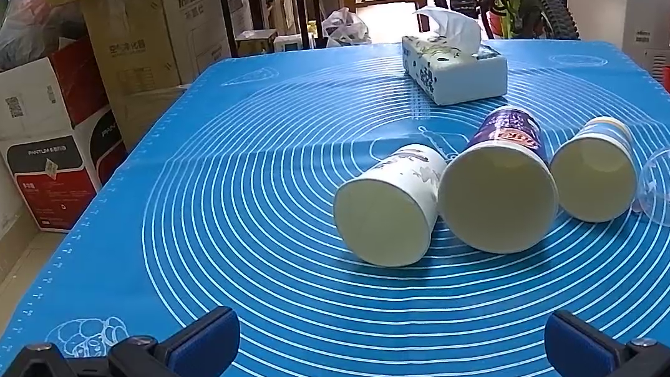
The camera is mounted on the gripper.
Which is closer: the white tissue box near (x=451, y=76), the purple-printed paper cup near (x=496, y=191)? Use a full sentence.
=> From the camera's viewpoint, the closer of the white tissue box near (x=451, y=76) and the purple-printed paper cup near (x=496, y=191) is the purple-printed paper cup.
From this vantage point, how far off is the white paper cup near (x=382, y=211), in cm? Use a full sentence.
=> From the viewpoint of this photo, the white paper cup near (x=382, y=211) is 29.7 centimetres away.
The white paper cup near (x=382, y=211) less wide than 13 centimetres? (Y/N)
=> Y
